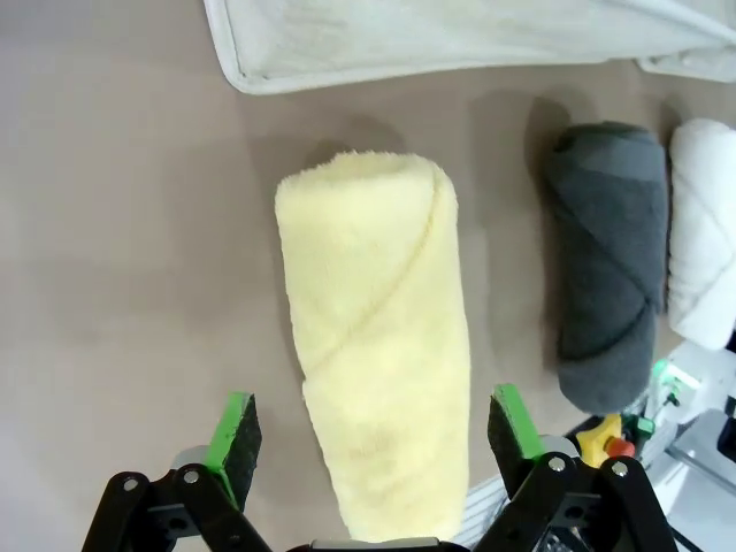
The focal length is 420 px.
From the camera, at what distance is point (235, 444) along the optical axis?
11.6cm

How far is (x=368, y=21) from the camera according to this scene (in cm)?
10.5

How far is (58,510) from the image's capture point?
0.190 metres

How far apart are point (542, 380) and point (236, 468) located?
26.5 cm

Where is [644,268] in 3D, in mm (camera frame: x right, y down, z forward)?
(170, -9, 218)

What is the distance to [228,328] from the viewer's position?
8.21 inches

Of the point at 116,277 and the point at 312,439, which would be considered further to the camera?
the point at 312,439

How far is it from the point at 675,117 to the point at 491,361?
30.8cm

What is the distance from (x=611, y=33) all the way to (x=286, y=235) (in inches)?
6.65

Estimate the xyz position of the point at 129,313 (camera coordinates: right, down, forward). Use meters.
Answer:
(-0.120, 0.015, 0.187)

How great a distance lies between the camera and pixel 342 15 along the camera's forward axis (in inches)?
3.88

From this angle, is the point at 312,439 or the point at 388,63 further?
the point at 312,439

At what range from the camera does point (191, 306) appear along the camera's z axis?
19.9 centimetres

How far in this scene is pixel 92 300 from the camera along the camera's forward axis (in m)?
0.178

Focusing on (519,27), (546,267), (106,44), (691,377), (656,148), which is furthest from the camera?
(691,377)

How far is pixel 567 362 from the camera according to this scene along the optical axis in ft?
0.876

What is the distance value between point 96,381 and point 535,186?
29.2 centimetres

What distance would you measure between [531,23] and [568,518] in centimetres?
15.9

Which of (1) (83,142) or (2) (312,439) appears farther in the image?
(2) (312,439)

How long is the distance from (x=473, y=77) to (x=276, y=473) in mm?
270

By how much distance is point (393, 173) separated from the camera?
154mm

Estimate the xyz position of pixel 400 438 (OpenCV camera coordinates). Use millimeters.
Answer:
(15, 71, 181)

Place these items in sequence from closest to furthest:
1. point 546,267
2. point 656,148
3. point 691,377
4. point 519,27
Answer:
point 519,27 < point 656,148 < point 546,267 < point 691,377
